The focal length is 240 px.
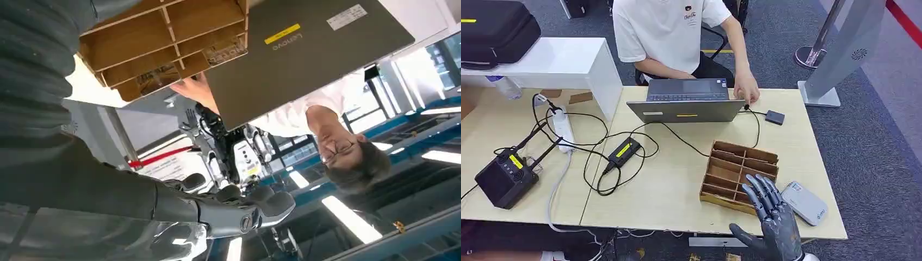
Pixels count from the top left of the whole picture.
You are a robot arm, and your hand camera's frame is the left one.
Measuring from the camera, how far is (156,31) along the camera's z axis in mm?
287

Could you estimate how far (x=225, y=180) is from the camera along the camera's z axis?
7.223 ft

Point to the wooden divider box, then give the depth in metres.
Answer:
(162, 37), 0.287 metres

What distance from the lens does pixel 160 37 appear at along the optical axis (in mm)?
287
